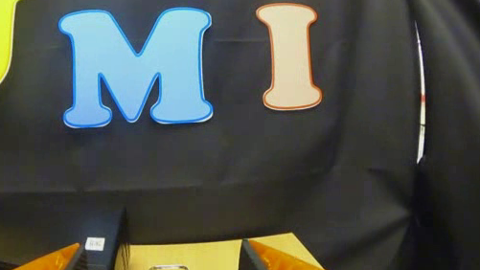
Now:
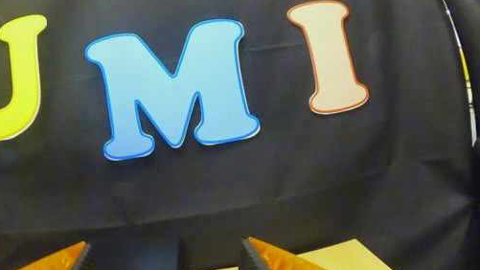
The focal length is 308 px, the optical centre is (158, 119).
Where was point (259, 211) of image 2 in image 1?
[201, 192]
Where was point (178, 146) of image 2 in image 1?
[133, 122]
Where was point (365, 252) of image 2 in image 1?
[301, 247]
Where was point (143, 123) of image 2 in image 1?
[103, 96]
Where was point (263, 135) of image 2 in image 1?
[215, 121]
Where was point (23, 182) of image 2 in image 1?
out of view
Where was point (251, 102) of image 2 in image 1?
[207, 89]
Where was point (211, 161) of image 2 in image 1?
[162, 139]
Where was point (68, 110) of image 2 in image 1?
[35, 76]
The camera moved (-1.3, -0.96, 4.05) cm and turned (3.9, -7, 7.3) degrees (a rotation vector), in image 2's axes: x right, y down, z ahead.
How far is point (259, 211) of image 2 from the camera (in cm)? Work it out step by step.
In image 1: (201, 192)
Lens distortion: too large to triangulate
Estimated depth ≈ 63.1 cm
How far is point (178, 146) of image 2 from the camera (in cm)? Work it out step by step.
In image 1: (133, 122)
Lens distortion: small
Corrected for the turn = (133, 122) rotated by (-3.9, 7, -7.3) degrees = (173, 144)
Disparity in x = 173 - 178 = -5 px, too small to triangulate
Estimated depth ≈ 63.8 cm
